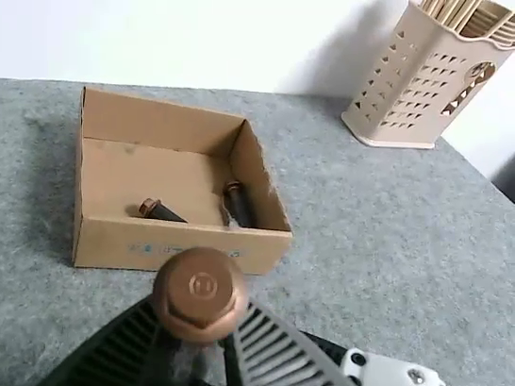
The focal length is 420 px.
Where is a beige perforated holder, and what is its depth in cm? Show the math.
Location: (422, 75)
Endpoints: (389, 145), (456, 34)
Apparent size = √((456 - 389)² + (145 - 34)²) = 130 px
Actual size ≈ 15.3 cm
Depth = focal length · actual size / apparent size = 420 · 15.3 / 130 = 49.4 cm
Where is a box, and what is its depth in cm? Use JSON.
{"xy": [100, 236], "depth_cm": 27.7}
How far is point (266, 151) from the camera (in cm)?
47.8
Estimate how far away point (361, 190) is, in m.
0.484
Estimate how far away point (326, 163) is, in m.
0.500
